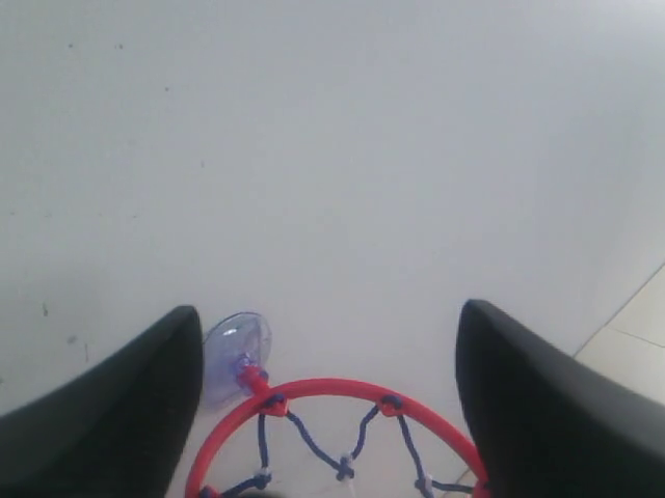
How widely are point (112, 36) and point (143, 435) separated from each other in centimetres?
10.2

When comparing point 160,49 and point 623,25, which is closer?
point 160,49

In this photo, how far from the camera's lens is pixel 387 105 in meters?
0.219

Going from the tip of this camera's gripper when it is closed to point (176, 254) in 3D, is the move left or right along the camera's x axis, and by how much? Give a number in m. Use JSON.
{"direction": "left", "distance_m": 0.052}

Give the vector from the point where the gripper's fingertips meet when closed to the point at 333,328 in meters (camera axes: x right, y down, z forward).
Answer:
(0.000, 0.017, 0.124)

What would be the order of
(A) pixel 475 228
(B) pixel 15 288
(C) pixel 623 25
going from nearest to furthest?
(B) pixel 15 288
(A) pixel 475 228
(C) pixel 623 25

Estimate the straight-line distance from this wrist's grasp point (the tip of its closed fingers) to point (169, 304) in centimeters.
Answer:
7.7

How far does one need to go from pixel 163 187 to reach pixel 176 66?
36mm

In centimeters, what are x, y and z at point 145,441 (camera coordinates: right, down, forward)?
(-3.0, 3.5, 8.5)

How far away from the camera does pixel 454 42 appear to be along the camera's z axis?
23.8 cm

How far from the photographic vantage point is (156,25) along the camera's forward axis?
0.142 m

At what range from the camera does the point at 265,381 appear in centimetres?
19.9

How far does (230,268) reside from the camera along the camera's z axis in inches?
7.36

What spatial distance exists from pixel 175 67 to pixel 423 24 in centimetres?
11.6

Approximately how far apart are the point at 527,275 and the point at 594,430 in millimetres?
375

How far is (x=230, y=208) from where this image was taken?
0.178 metres

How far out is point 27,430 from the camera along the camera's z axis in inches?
2.57

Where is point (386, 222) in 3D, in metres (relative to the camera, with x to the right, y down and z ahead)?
(0.027, -0.002, 0.248)

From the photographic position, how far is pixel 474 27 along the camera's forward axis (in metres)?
0.246

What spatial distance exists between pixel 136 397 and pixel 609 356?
28.33 inches

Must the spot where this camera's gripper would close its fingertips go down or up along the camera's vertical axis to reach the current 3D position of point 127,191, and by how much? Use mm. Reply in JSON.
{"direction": "up", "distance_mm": 42}

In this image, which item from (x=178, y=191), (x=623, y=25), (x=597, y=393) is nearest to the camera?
(x=597, y=393)

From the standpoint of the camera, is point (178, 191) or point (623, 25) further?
point (623, 25)

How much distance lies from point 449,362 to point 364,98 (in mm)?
218

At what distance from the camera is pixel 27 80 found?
125 millimetres

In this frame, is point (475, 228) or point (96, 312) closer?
point (96, 312)

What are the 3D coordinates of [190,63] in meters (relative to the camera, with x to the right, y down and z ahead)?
(-0.041, -0.048, 0.152)
